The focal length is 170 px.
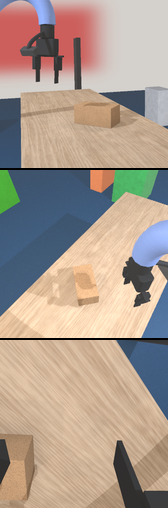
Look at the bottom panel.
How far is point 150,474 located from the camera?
15.16 inches

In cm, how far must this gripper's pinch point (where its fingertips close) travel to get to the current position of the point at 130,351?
88.9

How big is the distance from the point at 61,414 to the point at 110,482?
19.8 centimetres

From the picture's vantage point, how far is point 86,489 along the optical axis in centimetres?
39.2

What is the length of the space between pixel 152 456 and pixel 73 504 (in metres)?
0.215

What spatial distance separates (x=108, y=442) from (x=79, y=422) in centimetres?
7.2

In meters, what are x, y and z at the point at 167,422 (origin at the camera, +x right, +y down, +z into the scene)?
(0.153, -0.003, 0.324)

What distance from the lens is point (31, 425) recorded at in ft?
0.998

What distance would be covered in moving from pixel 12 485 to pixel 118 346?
0.268 m

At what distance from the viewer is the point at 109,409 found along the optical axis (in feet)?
0.992

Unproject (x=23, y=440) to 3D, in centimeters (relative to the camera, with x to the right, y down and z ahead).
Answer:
(-10.5, 2.9, 29.5)

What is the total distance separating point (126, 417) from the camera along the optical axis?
0.313 metres

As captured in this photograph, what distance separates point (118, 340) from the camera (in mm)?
856

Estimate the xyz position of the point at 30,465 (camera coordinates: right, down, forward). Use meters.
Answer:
(-0.096, 0.074, 0.306)

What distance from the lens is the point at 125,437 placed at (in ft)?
1.092

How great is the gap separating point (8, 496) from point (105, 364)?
26.7 cm

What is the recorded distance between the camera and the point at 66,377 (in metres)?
0.269

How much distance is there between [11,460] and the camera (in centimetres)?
24.7

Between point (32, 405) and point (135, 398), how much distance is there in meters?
0.176
